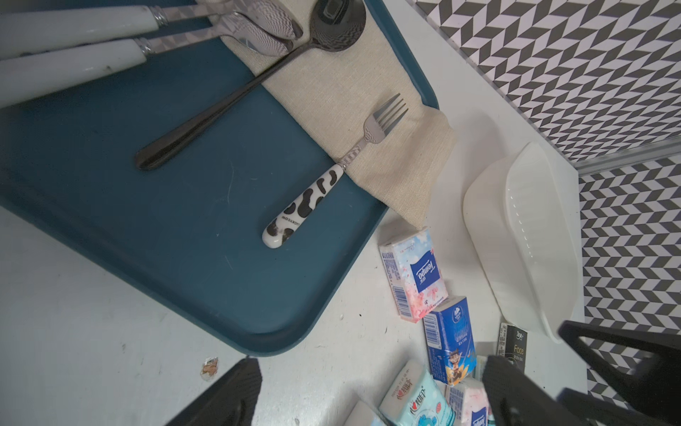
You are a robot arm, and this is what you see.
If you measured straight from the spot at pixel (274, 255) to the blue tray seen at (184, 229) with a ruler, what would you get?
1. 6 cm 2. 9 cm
1

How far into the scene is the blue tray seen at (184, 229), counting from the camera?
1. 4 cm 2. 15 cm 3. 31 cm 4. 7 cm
2

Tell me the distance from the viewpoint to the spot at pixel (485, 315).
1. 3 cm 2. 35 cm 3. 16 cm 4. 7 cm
2

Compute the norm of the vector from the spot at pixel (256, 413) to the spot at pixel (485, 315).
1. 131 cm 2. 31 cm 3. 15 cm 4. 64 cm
2

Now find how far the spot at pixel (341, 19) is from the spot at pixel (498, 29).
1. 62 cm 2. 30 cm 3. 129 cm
2

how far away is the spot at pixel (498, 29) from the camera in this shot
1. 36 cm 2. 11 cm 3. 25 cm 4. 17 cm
1

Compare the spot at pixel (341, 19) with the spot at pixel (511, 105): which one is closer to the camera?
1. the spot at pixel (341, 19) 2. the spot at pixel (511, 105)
1

